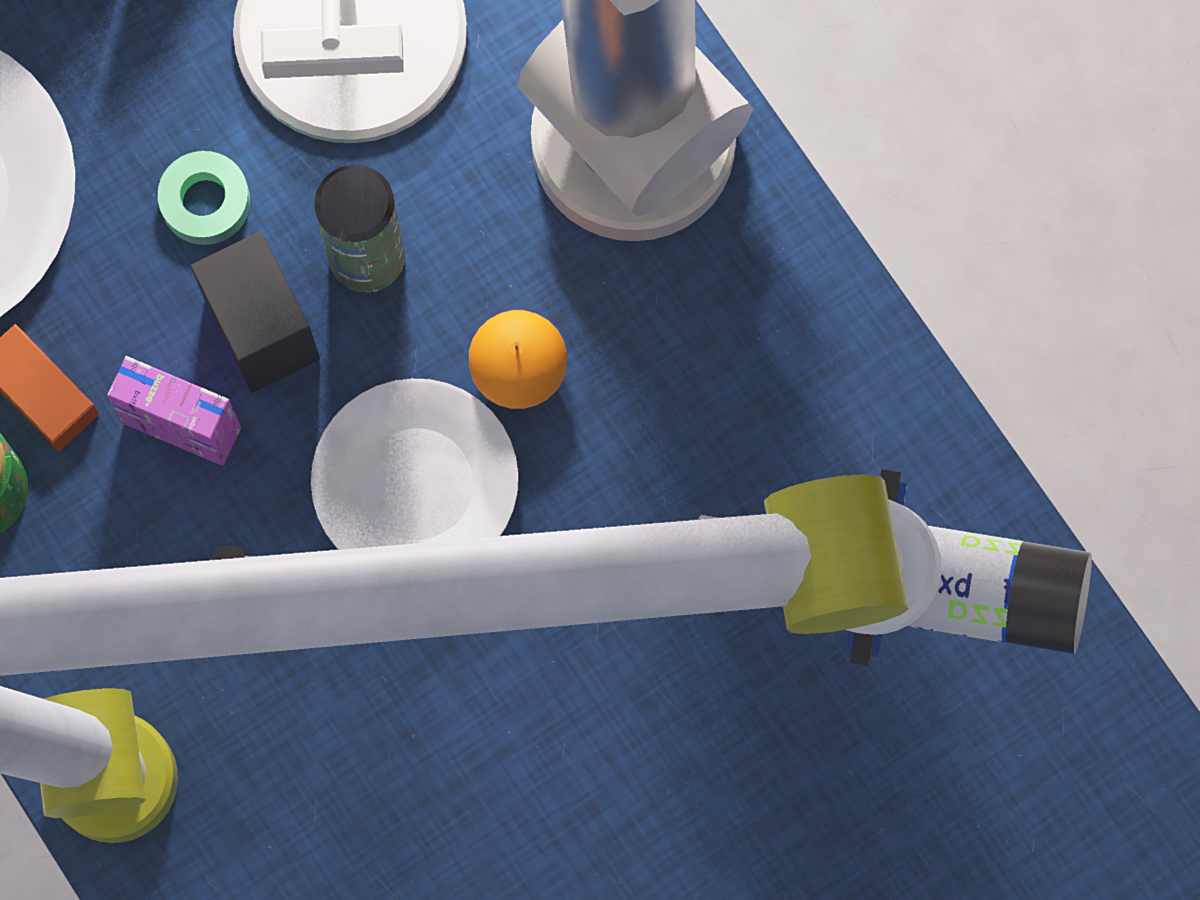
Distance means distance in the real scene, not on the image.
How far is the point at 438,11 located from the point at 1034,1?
3.706ft

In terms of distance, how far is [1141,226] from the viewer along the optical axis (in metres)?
3.36

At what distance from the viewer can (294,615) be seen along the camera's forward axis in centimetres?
174.5

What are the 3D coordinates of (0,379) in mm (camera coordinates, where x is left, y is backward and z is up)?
(409, -2362, 48)

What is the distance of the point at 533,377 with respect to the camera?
2335 mm

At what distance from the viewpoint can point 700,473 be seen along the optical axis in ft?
7.80

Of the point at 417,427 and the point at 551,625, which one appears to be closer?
the point at 551,625

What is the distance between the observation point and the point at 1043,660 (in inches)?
92.44

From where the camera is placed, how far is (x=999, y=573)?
1998 mm

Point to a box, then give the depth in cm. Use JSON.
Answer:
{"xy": [256, 311], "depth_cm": 230.9}

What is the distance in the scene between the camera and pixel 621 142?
228.1 cm

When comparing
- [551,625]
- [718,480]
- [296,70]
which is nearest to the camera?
[551,625]

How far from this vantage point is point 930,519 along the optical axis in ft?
7.78

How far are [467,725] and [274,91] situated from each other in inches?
18.32

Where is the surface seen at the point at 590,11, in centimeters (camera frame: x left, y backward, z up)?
(0.6, -204.4, 25.9)

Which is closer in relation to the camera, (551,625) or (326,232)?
(551,625)

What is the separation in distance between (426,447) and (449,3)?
318 mm

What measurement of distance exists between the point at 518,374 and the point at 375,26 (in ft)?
0.87
